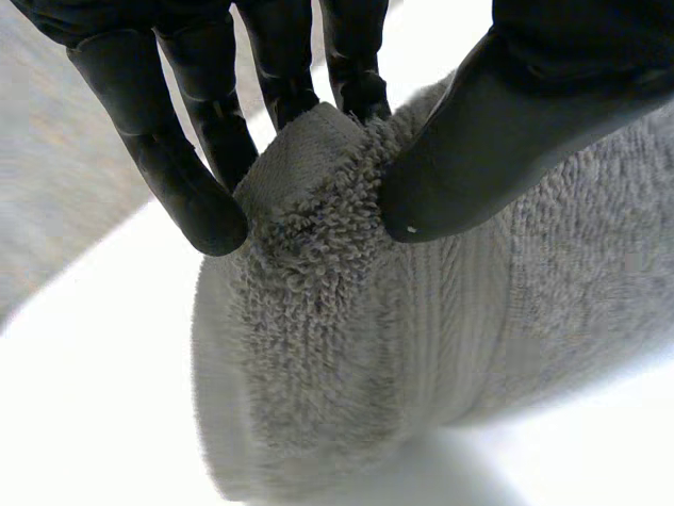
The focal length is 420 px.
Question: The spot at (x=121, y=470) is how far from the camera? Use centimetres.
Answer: approx. 31.8 cm

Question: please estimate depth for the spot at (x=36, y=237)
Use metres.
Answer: approx. 0.570 m

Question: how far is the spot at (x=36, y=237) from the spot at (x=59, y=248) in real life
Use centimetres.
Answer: approx. 3.1 cm

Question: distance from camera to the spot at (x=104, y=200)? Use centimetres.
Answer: approx. 59.7 cm

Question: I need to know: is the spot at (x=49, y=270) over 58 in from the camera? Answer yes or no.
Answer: no

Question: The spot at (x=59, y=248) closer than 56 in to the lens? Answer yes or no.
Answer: yes

